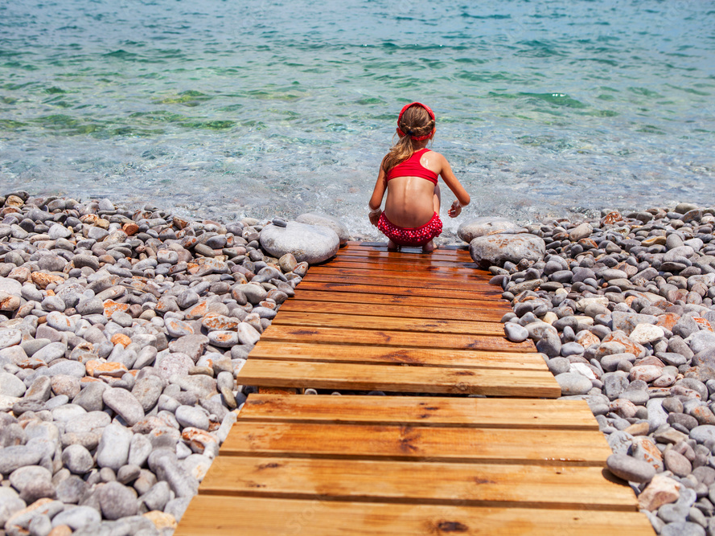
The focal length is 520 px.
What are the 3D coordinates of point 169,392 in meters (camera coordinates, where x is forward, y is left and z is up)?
(2.71, 1.00, -0.66)

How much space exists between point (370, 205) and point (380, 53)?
1547 cm

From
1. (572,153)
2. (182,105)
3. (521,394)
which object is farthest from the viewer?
(182,105)

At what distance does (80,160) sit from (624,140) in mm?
10165

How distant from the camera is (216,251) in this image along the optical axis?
470 cm

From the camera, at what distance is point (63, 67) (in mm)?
16187

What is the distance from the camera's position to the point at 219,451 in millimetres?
2220

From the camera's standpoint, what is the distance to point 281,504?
192 centimetres

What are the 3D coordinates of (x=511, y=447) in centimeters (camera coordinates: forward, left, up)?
(223, -66, -77)

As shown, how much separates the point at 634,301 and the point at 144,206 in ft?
17.4

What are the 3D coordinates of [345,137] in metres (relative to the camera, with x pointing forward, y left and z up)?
(10.25, 0.24, 2.59)

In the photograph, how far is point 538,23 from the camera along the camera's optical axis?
994 inches

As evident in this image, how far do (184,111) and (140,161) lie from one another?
11.9 feet

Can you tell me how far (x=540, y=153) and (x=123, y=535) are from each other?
9202 mm

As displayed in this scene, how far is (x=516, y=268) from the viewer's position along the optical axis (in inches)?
180

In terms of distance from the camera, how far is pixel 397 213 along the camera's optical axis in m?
5.02

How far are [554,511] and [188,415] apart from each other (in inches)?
66.1

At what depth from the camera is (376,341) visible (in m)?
3.10

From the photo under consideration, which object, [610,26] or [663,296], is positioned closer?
[663,296]

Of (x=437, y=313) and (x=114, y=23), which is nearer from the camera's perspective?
(x=437, y=313)

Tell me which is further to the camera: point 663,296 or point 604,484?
point 663,296

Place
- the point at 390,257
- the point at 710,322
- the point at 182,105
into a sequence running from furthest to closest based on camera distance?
1. the point at 182,105
2. the point at 390,257
3. the point at 710,322

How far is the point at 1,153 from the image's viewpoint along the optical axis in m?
8.89
